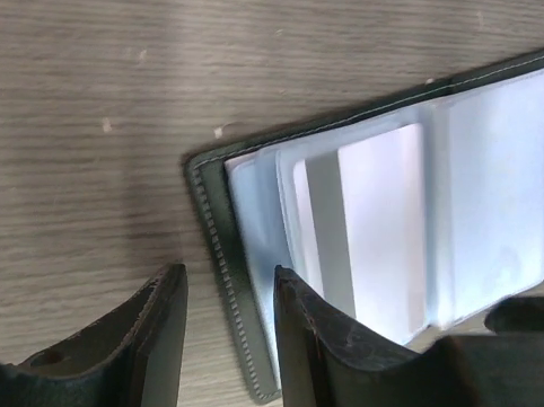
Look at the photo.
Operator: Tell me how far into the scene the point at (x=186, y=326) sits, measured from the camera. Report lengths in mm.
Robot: around 155 mm
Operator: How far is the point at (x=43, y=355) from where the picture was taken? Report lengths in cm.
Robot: around 7.1 cm
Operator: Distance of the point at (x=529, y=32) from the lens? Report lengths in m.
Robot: around 0.177 m
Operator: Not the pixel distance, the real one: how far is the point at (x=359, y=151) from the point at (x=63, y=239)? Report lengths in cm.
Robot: around 10.0 cm
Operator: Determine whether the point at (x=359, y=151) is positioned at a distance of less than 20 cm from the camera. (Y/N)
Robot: Y
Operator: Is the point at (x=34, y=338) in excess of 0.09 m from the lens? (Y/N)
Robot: Y
